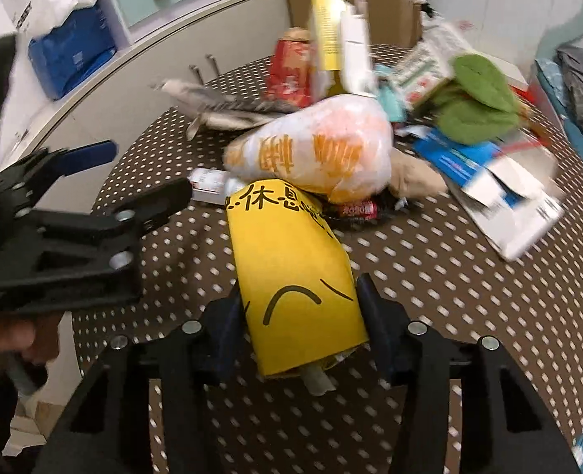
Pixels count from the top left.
Which object lies further away from the lens, the dotted brown tablecloth at (x=450, y=291) or the surface at (x=145, y=346)?
Options: the surface at (x=145, y=346) | the dotted brown tablecloth at (x=450, y=291)
the dotted brown tablecloth at (x=450, y=291)

For my depth test, please say which of the surface at (x=369, y=307) and the bulging white-and-orange plastic bag at (x=325, y=149) is the farther object.
Options: the surface at (x=369, y=307) | the bulging white-and-orange plastic bag at (x=325, y=149)
the bulging white-and-orange plastic bag at (x=325, y=149)

depth check: the yellow carton at (x=296, y=274) vs the surface at (x=272, y=33), which is farther
Options: the surface at (x=272, y=33) | the yellow carton at (x=296, y=274)
the surface at (x=272, y=33)

Between the dotted brown tablecloth at (x=450, y=291) and the surface at (x=145, y=346), what's the distance?
Options: 8.7 cm | 15.1 cm
15.1 cm

how far away is the surface at (x=145, y=152) from the camera in this shot
Options: 11.2 cm | 24.6 cm
24.6 cm

